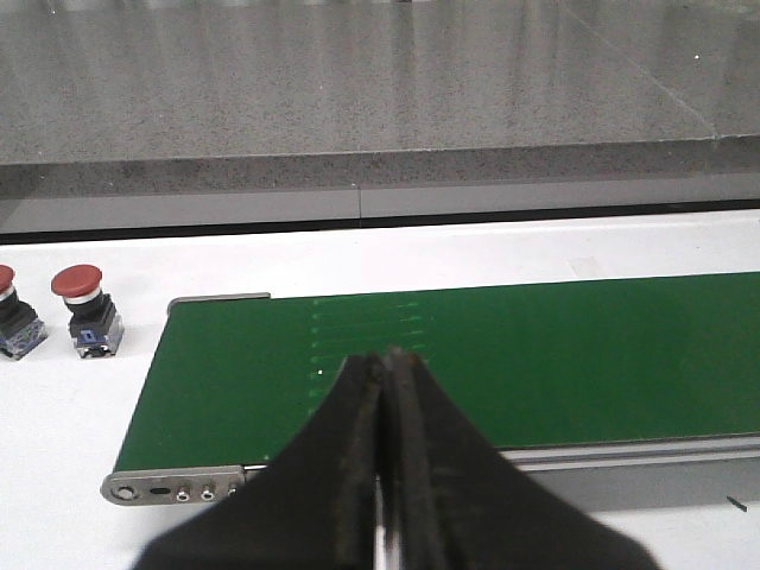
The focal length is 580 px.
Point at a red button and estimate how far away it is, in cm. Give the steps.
Pixel: (80, 279)
Edges: (52, 281), (100, 281)
Size in pixels = 100 - 52 = 48 px
Actual size: about 3.7 cm
Depth = focal length * actual size / size in pixels = 580 * 3.7 / 48 = 44.7 cm
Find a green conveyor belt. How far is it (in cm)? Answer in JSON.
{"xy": [626, 359], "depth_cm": 39.9}
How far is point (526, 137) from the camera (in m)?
0.62
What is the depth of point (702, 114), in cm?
65.1
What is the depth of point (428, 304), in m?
0.45
